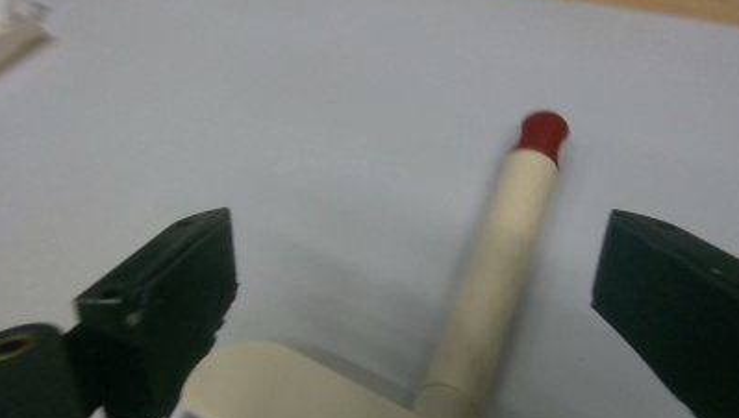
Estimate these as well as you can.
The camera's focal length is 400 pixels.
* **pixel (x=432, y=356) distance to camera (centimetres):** 14.8
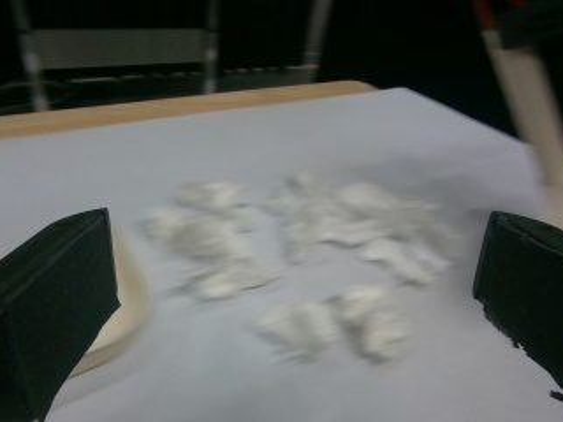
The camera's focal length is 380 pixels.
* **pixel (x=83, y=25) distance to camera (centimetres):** 147.7
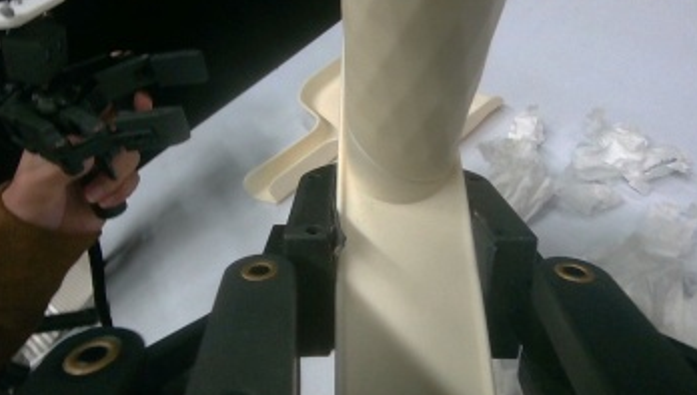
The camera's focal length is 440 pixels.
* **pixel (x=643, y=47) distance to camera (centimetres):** 29.4
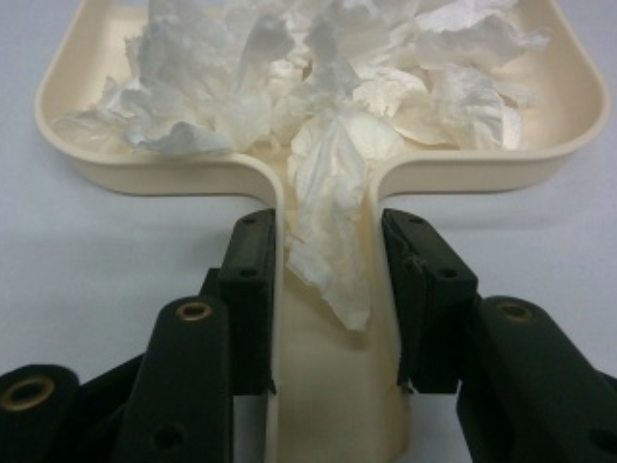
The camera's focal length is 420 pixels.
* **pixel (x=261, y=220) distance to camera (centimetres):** 9.5
